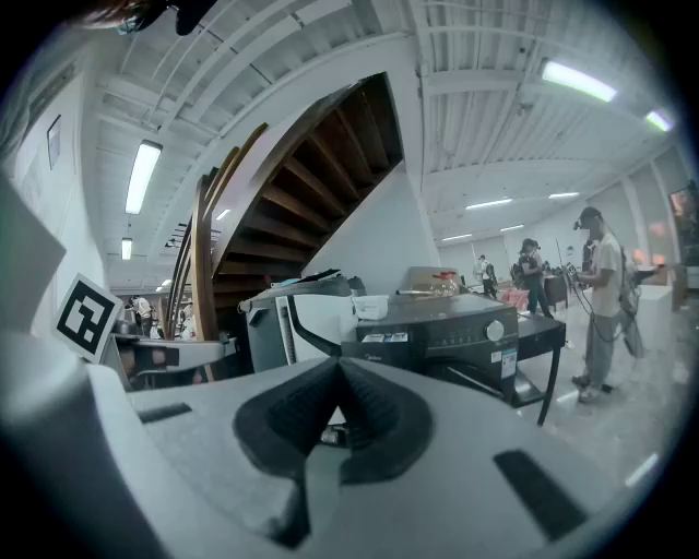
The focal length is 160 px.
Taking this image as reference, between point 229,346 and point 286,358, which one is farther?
point 229,346

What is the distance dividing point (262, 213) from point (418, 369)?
152.6 centimetres

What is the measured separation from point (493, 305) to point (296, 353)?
0.89 metres

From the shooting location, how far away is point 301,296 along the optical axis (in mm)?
822

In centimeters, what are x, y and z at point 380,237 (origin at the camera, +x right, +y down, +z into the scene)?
(44.1, -50.9, 195.9)

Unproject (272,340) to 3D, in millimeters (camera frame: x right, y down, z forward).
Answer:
(-395, 336, 832)

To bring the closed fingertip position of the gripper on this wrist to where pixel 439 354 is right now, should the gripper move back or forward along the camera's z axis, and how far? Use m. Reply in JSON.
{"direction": "forward", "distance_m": 0.362}

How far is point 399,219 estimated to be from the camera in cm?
191.5

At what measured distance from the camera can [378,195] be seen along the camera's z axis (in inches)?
76.64

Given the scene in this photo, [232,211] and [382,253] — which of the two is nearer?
[232,211]

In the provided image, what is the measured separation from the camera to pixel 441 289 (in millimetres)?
1167

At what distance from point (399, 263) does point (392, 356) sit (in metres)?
1.61

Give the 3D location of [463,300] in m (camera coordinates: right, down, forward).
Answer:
(0.571, 0.105, 0.688)

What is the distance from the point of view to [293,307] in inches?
32.33

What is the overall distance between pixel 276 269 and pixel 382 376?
2.02m

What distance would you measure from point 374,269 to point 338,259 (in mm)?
471

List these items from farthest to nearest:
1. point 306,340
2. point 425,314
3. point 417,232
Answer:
point 417,232 > point 306,340 > point 425,314

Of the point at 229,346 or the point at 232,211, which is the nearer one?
the point at 232,211

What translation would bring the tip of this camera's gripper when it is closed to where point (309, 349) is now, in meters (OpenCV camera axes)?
(-0.170, 0.307, 0.682)

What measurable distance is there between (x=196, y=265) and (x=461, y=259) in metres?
5.48

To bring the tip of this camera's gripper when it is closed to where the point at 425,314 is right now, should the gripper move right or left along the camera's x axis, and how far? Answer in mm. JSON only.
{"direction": "right", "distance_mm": 315}

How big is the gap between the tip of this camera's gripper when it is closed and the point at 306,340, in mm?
760

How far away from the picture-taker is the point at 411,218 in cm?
188.9

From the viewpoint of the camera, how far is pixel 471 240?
4027mm

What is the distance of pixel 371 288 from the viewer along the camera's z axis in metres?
1.98

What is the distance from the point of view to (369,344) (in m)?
0.46

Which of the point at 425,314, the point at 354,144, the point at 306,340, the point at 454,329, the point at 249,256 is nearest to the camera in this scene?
the point at 454,329
